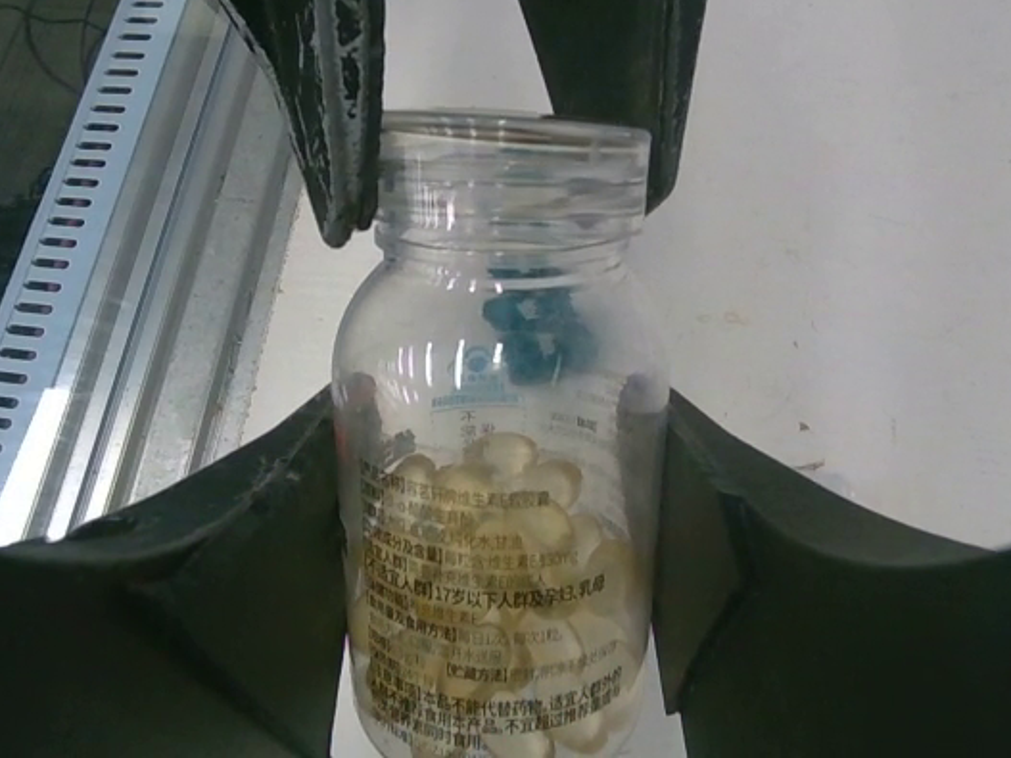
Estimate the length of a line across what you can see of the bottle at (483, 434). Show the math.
Real size ≈ 4.7 cm
Opposite edges: (336, 434), (662, 434)
Size in the image = 662 − 336 = 326 px
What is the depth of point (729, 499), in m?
0.086
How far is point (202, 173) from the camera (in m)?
0.361
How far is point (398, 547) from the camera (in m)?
0.101
